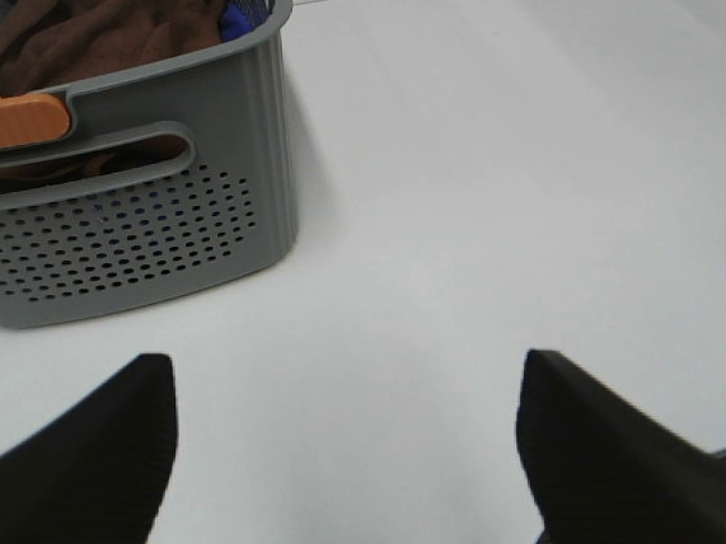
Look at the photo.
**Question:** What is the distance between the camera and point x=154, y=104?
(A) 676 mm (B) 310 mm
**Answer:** (B) 310 mm

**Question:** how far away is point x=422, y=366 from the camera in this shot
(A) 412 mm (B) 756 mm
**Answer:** (A) 412 mm

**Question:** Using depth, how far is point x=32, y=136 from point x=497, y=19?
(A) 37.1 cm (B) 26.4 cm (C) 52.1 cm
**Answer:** (C) 52.1 cm

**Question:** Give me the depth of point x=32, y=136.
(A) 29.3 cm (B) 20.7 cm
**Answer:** (A) 29.3 cm

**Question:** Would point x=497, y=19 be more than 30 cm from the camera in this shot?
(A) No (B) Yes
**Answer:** (B) Yes

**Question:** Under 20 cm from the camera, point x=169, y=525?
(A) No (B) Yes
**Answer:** (A) No

